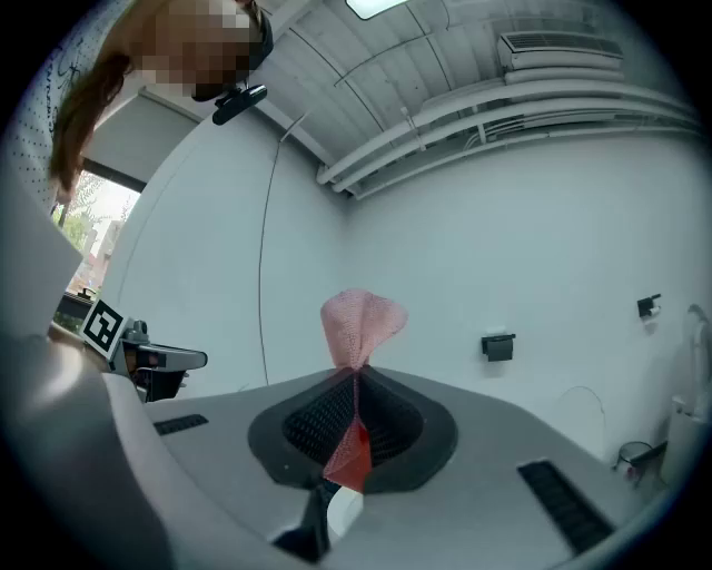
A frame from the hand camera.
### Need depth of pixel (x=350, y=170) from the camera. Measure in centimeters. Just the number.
140.1

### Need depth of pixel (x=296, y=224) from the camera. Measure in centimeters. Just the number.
113.8

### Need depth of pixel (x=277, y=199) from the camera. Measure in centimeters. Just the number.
101.9

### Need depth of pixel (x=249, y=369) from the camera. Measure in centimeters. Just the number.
72.9

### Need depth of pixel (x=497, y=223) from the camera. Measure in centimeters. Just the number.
88.2

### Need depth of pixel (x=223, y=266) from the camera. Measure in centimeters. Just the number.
70.8

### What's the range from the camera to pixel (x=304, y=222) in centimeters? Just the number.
120.8

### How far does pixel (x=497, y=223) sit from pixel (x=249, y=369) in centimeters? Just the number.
171.0

